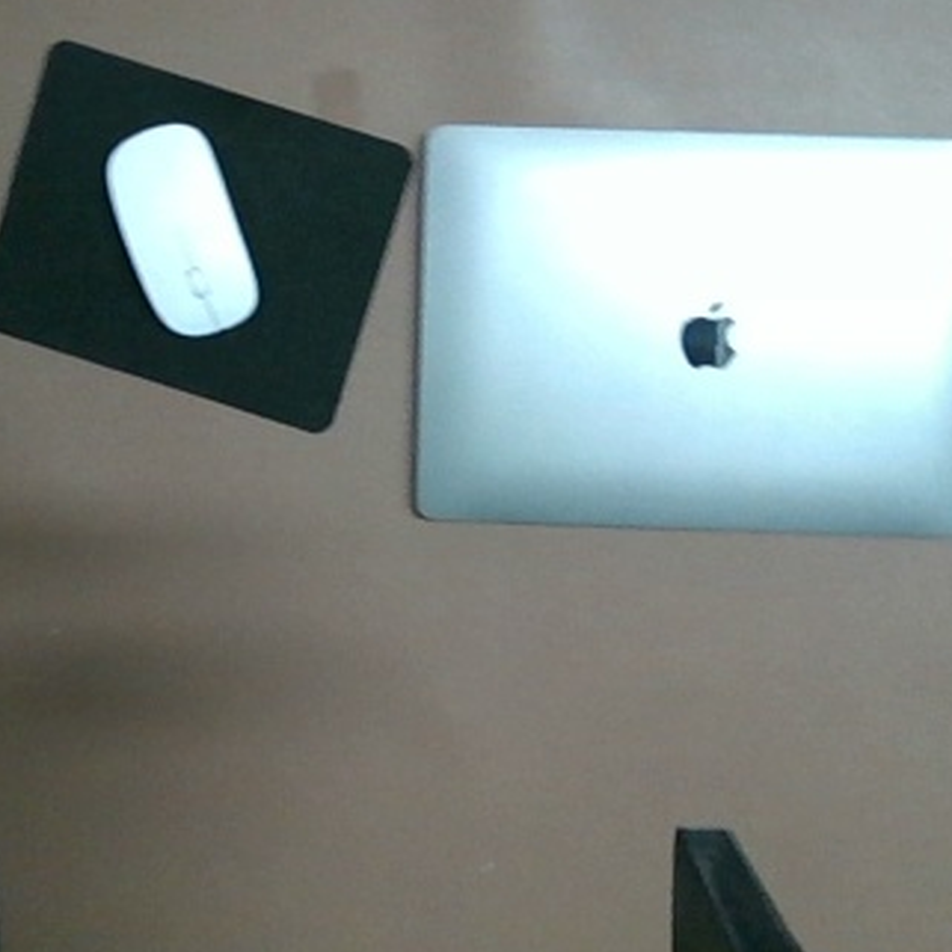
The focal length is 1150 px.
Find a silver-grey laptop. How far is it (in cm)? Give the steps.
Position in the image: (683, 330)
Opposite edges: (703, 526), (714, 134)
Apparent size = sqrt((714 - 703)**2 + (526 - 134)**2) = 392 px
True size ~ 20.9 cm
Distance = focal length * true size / apparent size = 1150 * 20.9 / 392 = 61.3 cm
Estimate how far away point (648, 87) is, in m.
0.609
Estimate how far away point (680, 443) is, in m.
0.620
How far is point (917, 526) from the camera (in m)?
0.622
